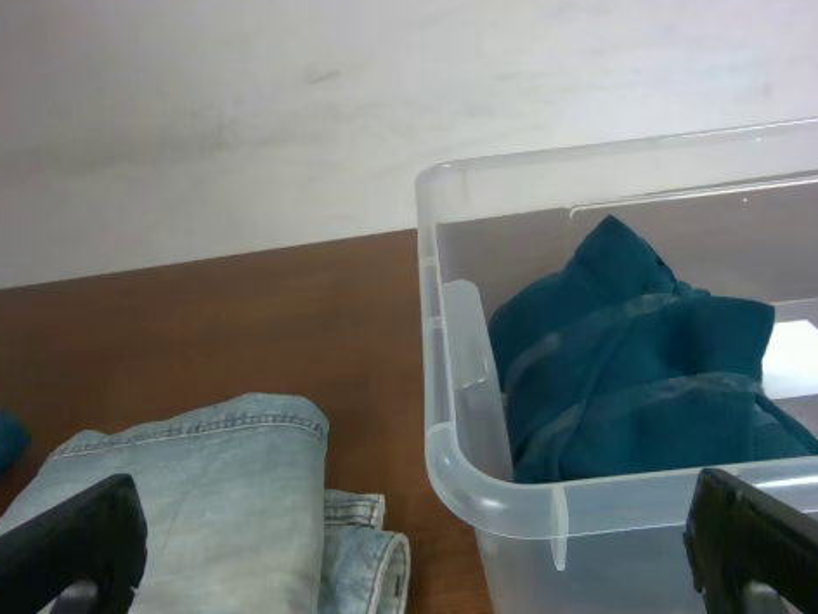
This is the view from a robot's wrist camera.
**Question:** how far in front of the tool tip is the cloth @ column 629, row 352, along the approach
(Unit: m) Just the number.
**Answer:** 0.168

**Question:** How far ahead of the fingertips, along the gripper's axis, is the container @ column 806, row 215 in m? Just the number.
**Answer:** 0.293

**Question:** What's the lateral misalignment of the container @ column 806, row 215 relative to the jaws in m?
**Answer:** right 0.259

**Question:** Side offset from my fingertips to the cloth @ column 629, row 352 in m?
**Answer:** right 0.103

